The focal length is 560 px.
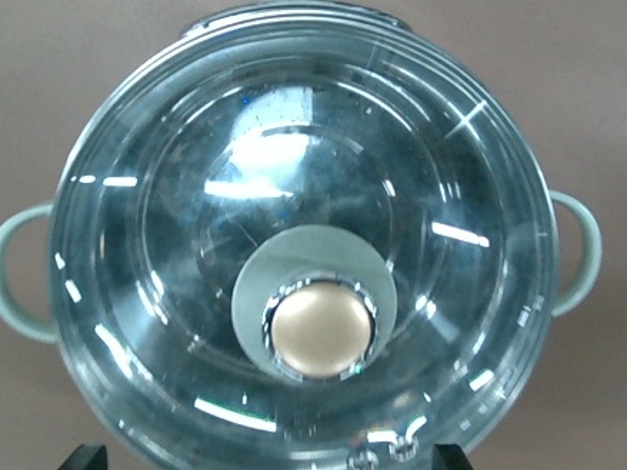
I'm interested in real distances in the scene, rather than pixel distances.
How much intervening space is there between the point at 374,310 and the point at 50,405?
31.3cm

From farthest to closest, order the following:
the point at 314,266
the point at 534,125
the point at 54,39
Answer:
the point at 534,125
the point at 54,39
the point at 314,266

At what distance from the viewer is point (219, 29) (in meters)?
0.25

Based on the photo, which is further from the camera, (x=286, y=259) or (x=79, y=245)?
(x=79, y=245)

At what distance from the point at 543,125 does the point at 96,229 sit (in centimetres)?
30.5

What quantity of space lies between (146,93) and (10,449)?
327 millimetres

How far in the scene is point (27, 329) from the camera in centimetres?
27.6

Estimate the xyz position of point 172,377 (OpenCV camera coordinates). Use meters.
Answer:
(-0.076, 0.077, 0.296)

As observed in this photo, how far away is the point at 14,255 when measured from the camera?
0.38m

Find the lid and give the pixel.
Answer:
[274, 185]

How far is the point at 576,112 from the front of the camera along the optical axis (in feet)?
1.29

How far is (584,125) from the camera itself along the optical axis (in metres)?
0.40

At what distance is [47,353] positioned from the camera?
15.85 inches

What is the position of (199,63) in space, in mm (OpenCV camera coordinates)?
(-51, -76, 247)

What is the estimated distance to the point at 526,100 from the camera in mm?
389

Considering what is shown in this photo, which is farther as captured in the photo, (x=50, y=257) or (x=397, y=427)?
(x=397, y=427)

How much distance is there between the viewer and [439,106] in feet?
0.89

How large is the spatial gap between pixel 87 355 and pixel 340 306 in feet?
0.45
